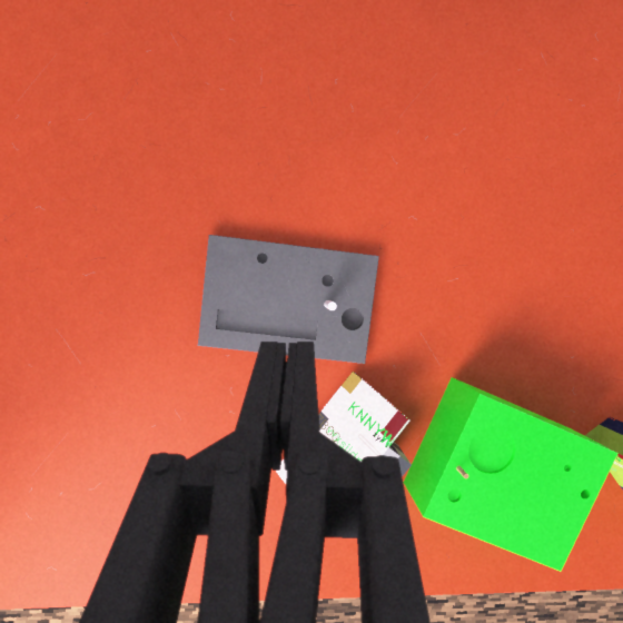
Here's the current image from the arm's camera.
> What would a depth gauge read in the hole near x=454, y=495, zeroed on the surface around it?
0.3 cm
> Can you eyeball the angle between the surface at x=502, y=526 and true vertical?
90 deg
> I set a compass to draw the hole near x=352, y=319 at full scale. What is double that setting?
2.2 cm
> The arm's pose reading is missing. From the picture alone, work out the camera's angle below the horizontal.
85 deg
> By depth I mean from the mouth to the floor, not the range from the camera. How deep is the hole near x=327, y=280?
0.5 cm
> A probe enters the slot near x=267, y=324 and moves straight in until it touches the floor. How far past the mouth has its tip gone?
0.4 cm
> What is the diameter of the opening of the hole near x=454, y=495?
1.2 cm
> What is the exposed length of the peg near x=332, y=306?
3.7 cm
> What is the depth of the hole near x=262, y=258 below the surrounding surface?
0.5 cm
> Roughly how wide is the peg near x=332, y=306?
0.7 cm
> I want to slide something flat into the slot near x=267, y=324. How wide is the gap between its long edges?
1.9 cm
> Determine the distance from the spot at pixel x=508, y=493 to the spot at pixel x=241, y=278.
30.9 cm
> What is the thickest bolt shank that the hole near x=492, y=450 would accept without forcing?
4.2 cm
